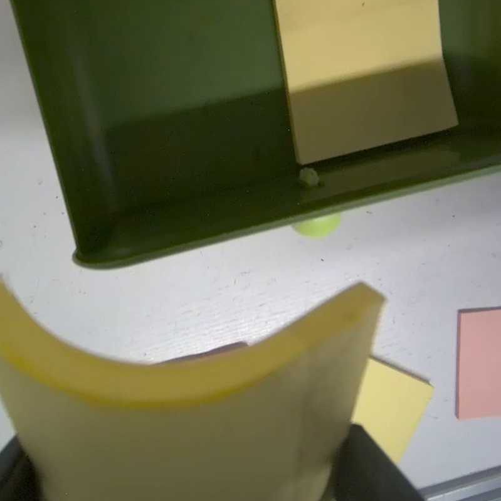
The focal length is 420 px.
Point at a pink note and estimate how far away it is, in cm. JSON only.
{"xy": [492, 330], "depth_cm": 30.6}
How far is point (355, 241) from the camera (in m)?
0.292
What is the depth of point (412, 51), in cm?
20.2
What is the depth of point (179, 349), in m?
0.292
